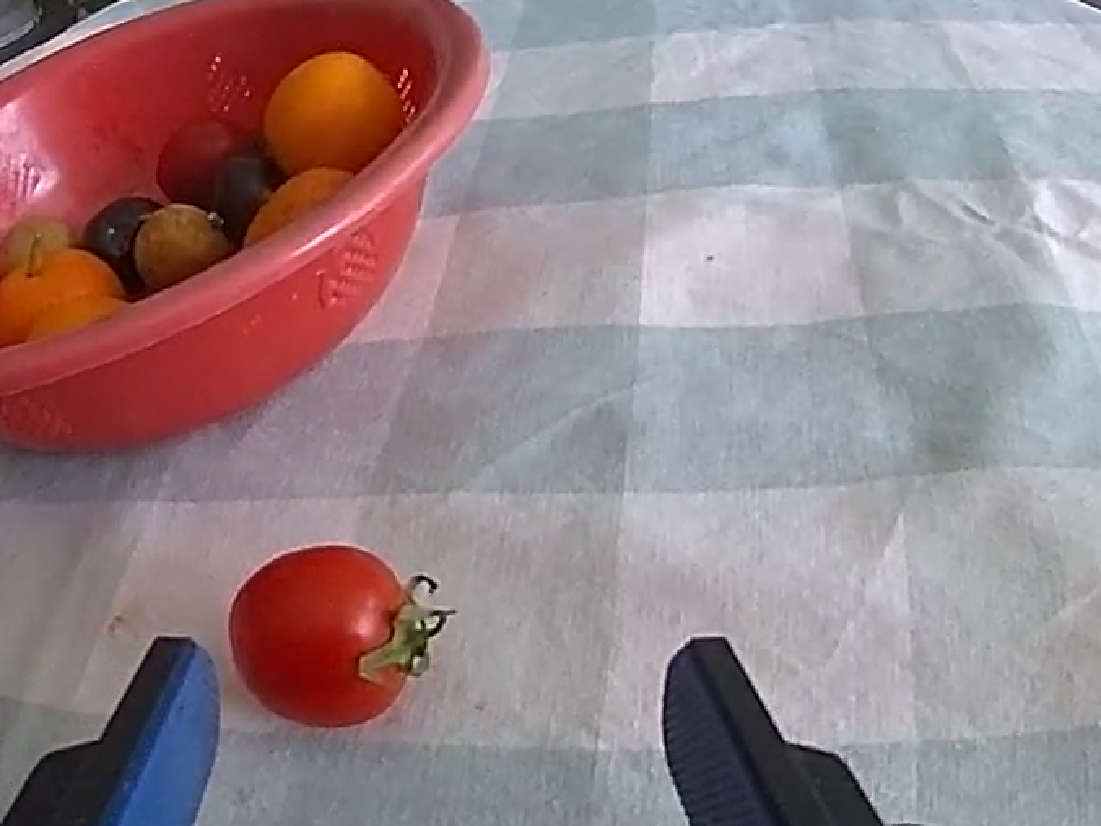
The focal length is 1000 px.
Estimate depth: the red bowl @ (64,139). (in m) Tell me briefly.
The camera sees the red bowl @ (64,139) at a depth of 0.31 meters.
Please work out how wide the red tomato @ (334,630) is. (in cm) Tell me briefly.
The real width of the red tomato @ (334,630) is roughly 3 centimeters.
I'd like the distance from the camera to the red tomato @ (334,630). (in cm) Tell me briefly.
The red tomato @ (334,630) lies at roughly 16 centimeters from the camera.
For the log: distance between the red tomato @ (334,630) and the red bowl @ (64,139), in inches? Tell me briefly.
Straight-line distance, the red tomato @ (334,630) to the red bowl @ (64,139): 9 inches.
